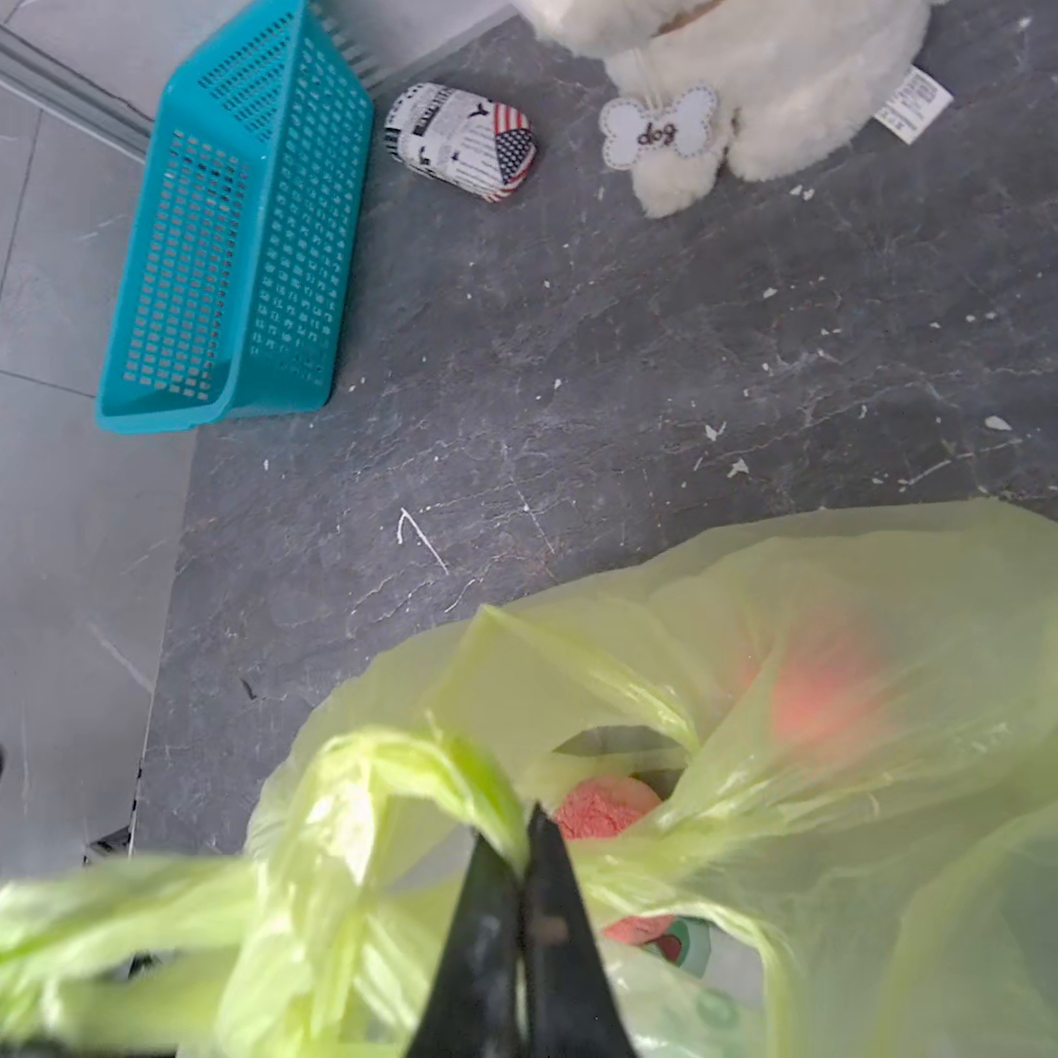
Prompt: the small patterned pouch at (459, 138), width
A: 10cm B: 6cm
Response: B

